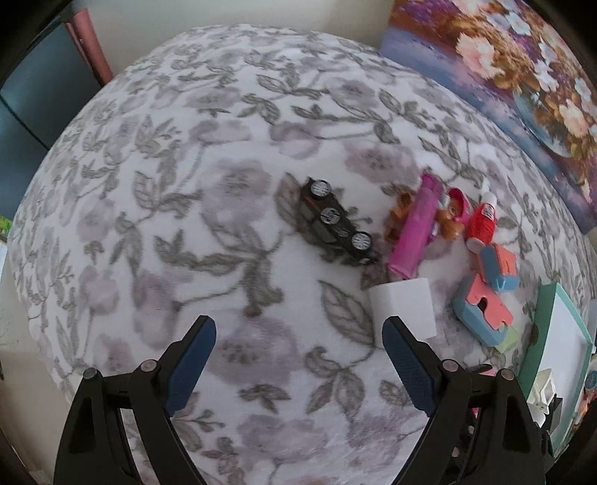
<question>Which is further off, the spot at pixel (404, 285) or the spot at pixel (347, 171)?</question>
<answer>the spot at pixel (347, 171)</answer>
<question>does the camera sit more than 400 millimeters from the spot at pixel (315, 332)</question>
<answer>no</answer>
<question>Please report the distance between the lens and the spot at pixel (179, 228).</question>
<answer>170 millimeters</answer>
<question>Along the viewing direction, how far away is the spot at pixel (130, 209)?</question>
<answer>174 millimeters</answer>
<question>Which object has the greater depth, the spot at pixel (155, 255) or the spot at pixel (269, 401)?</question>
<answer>the spot at pixel (155, 255)</answer>
